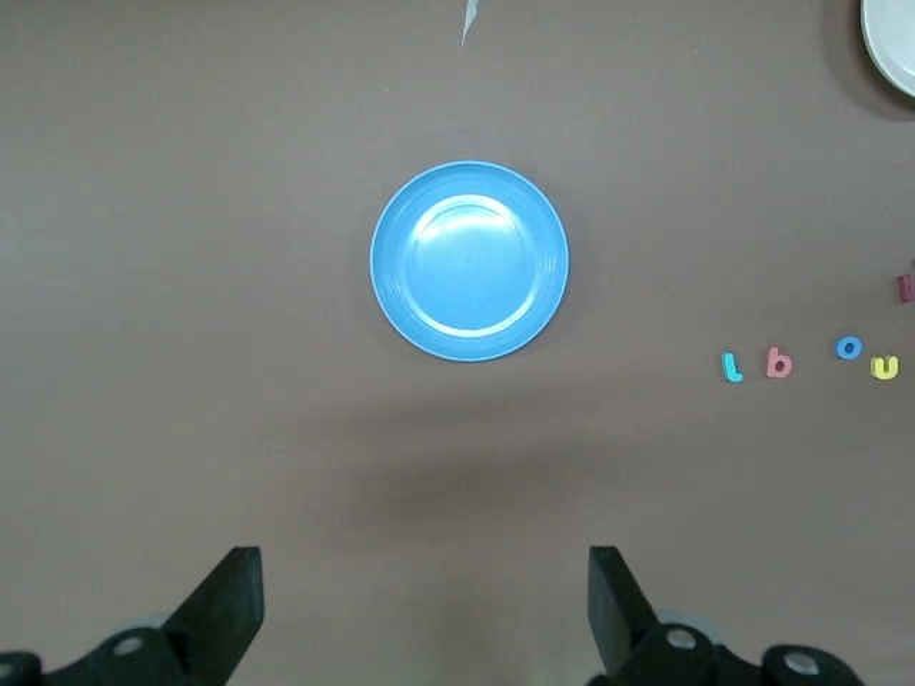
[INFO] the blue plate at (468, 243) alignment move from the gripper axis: right 1.6 centimetres / up 13.4 centimetres
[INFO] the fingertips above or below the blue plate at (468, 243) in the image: below
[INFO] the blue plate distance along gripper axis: 41.3 centimetres
